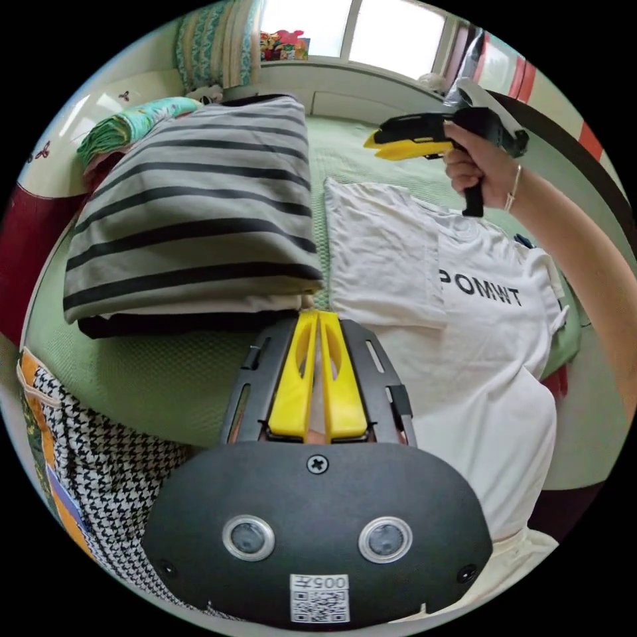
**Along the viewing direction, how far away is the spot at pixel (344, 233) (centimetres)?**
25.9 centimetres

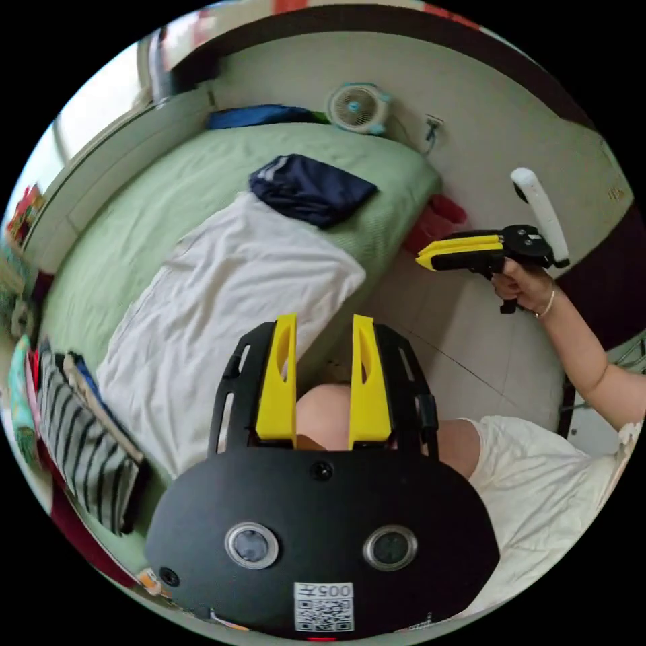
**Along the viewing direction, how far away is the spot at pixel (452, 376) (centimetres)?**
80.4 centimetres

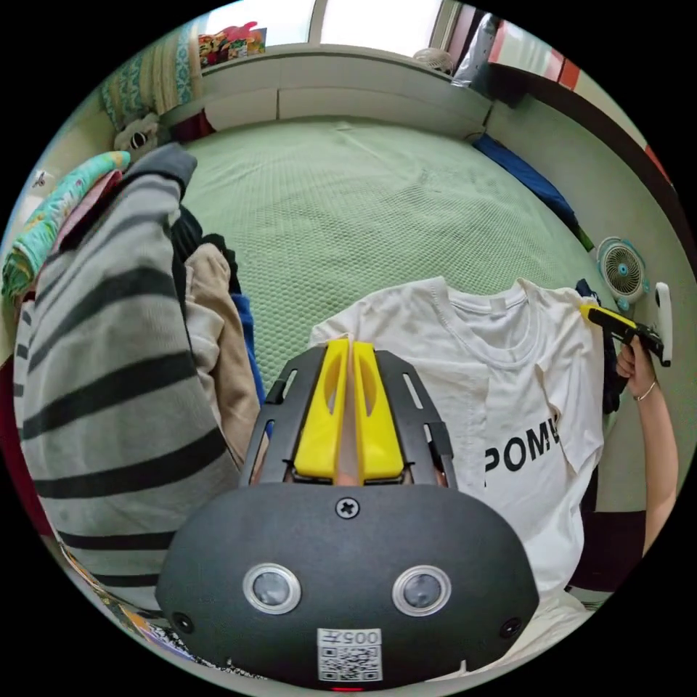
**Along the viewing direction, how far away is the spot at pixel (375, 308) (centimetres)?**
21.6 centimetres

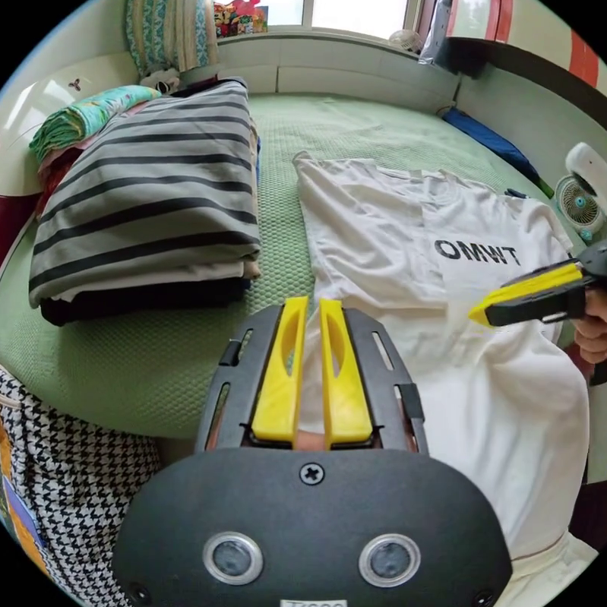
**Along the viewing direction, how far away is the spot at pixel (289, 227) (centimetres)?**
28.8 centimetres

